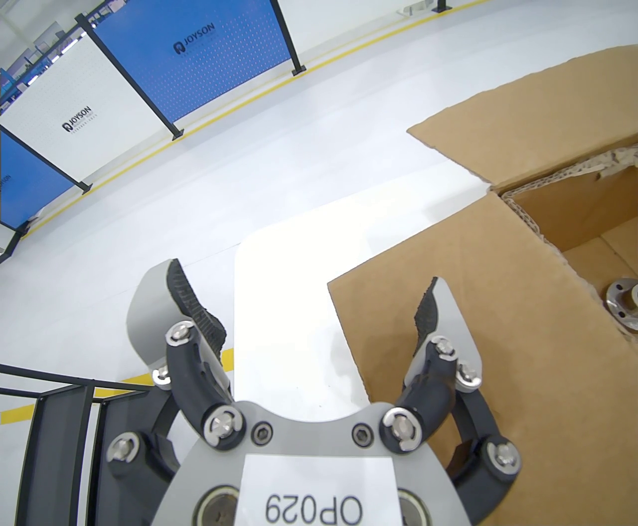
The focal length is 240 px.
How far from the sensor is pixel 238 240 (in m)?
1.42

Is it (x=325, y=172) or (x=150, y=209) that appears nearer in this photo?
(x=325, y=172)

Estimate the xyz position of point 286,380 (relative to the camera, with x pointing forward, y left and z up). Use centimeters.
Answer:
(28.1, 2.7, -13.2)

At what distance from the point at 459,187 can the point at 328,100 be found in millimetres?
1922

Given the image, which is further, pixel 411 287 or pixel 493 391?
pixel 411 287

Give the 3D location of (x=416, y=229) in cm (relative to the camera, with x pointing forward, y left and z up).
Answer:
(31.8, -14.4, 5.2)

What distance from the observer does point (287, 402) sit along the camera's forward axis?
0.27m

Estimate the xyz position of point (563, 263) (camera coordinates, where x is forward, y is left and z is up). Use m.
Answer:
(0.094, -0.108, 0.002)

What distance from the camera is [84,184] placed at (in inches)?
106.47

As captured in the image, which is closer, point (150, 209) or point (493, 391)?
point (493, 391)

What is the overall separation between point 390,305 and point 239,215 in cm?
152.0

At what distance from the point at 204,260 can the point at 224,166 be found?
87.0 centimetres

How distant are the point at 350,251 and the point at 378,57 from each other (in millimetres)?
2397

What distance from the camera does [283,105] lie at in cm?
202.8

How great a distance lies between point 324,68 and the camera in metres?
2.11

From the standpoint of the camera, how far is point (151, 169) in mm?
2320

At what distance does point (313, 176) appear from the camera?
1464mm

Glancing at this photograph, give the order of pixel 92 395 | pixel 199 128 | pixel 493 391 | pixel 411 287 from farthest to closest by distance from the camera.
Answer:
1. pixel 199 128
2. pixel 92 395
3. pixel 411 287
4. pixel 493 391

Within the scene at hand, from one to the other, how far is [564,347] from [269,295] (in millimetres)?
306

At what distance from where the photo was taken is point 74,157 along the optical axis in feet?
8.16

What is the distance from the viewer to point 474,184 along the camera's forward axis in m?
0.32

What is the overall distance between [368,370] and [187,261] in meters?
1.58

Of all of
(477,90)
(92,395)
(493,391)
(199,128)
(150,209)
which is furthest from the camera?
(199,128)
